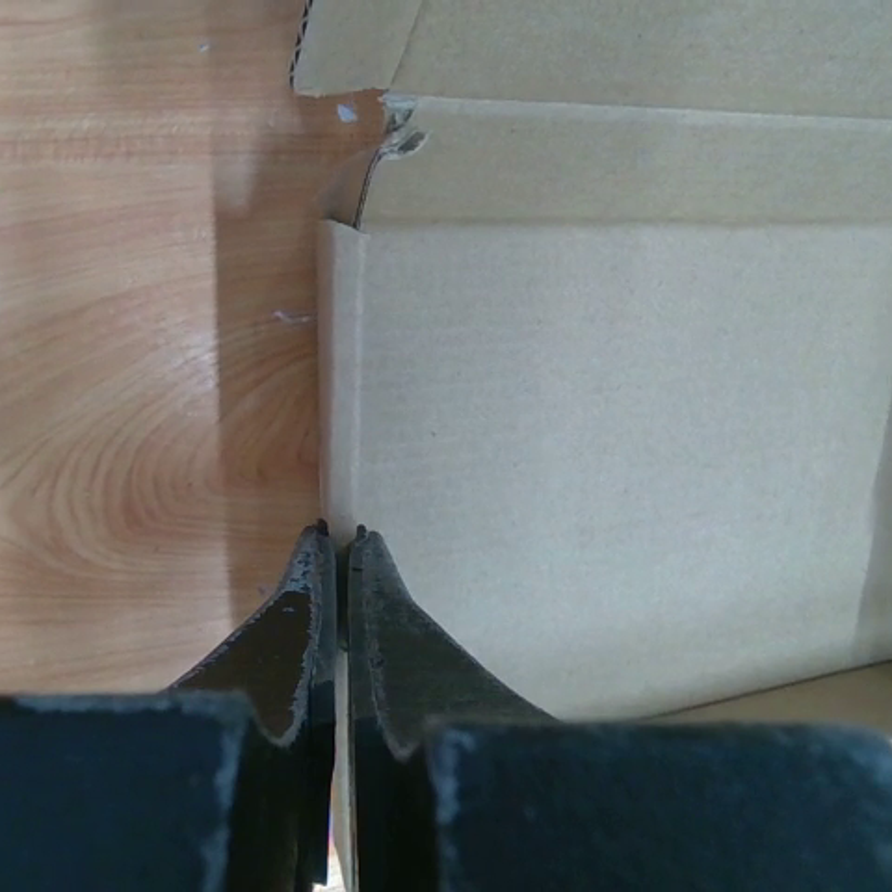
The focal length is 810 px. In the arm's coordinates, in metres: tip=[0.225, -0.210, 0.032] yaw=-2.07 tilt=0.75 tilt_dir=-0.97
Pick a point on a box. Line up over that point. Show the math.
Box: pixel (684, 199)
Spot straight below the gripper: (301, 511)
Gap right in the image ≈ 0.079 m
Gap up in the image ≈ 0.066 m
Image right, in the arm's axes = (cos(yaw), sin(yaw)) = (cos(-2.07), sin(-2.07)) = (-0.479, -0.878)
Image up, in the arm's axes = (-sin(yaw), cos(yaw)) = (0.878, -0.479)
Move = gap right · image right + gap up · image up = 0.079 · (-0.479, -0.878) + 0.066 · (0.878, -0.479) = (0.020, -0.101) m
Goal = tip + move = (0.225, -0.210) + (0.020, -0.101) = (0.245, -0.311) m
Length of the move = √(0.020² + (-0.101)²) = 0.103 m
Lined up already (within 0.02 m)? 0.103 ≥ 0.02, so no
